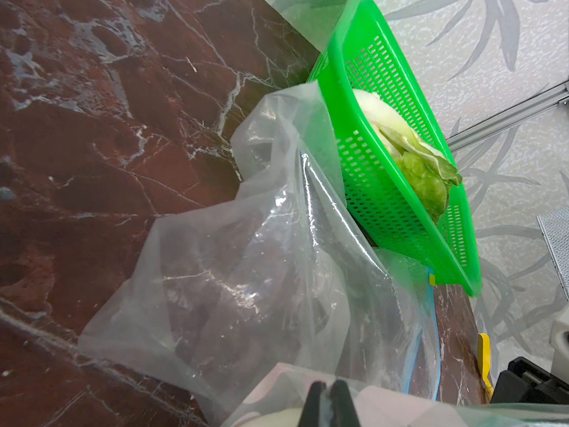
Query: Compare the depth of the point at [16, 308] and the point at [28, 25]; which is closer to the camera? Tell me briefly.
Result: Pretty sure it's the point at [16, 308].
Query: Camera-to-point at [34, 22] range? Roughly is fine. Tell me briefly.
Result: 195 millimetres.
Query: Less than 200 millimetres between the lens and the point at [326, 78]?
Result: No.
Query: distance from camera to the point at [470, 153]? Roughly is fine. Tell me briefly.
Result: The camera is 778 millimetres from the point at [470, 153].
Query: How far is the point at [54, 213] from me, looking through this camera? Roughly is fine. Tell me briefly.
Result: 170 millimetres, roughly.
